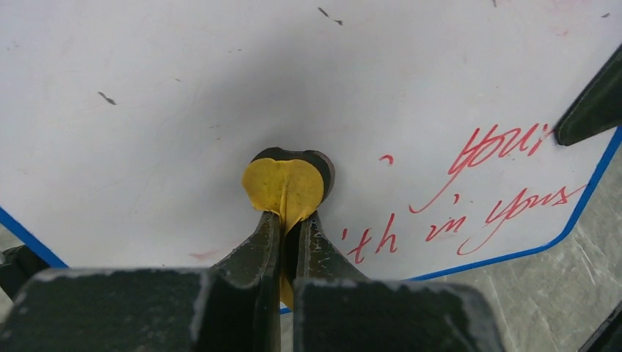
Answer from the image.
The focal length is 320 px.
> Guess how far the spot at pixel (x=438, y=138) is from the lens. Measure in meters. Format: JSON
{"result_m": 0.148}
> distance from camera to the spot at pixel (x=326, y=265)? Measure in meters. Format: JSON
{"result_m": 0.082}
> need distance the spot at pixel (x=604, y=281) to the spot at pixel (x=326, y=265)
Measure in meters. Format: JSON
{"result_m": 0.337}
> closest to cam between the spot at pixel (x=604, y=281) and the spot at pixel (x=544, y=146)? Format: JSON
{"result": "spot at pixel (x=544, y=146)"}
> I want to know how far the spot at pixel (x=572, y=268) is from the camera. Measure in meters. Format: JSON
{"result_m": 0.283}
